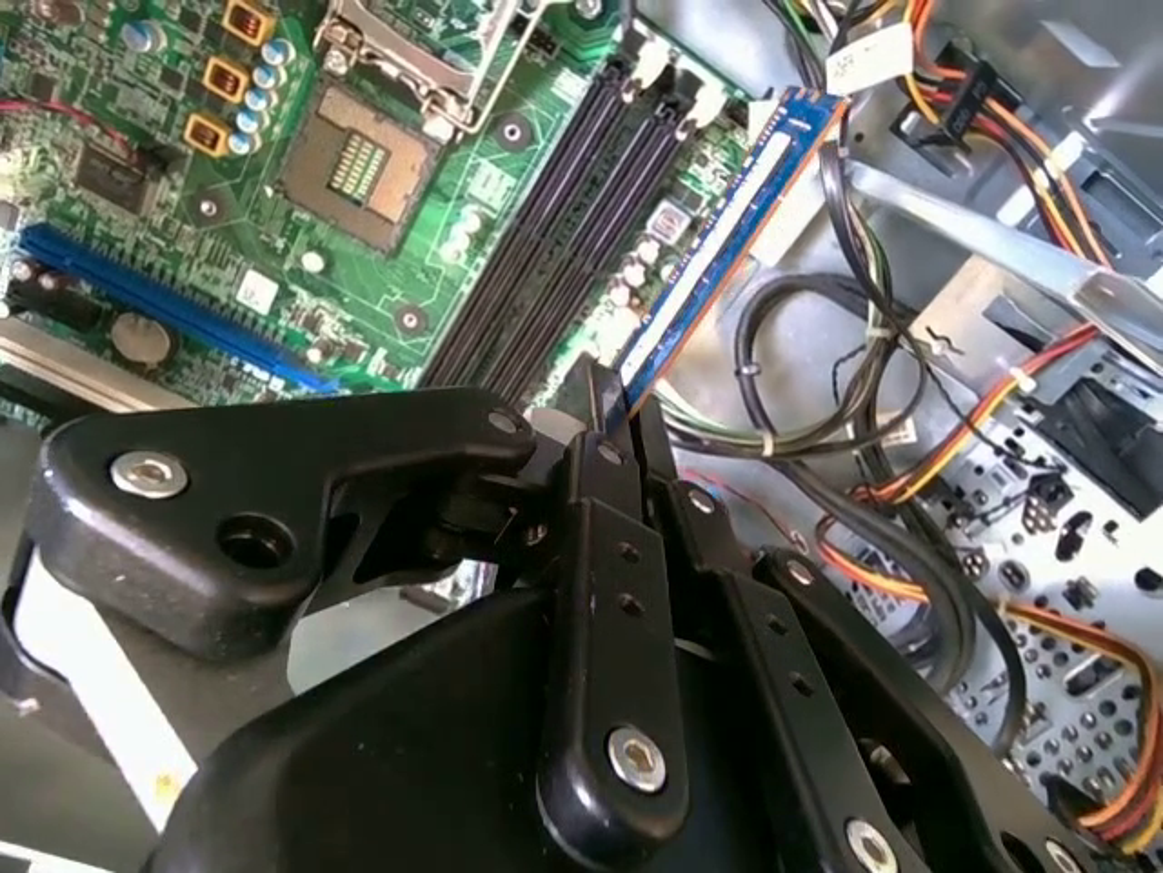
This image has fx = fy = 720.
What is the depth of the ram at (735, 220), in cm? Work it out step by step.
Physical span: about 6.8 cm
Edge pixels: (628, 388), (817, 95)
Apparent span = sqrt((817 - 628)^2 + (388 - 95)^2) = 349 px
Distance from the camera = focal length * physical span / apparent span = 720 * 6.8 / 349 = 14.0 cm
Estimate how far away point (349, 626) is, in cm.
29.3
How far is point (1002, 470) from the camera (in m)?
0.290
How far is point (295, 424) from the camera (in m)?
0.086
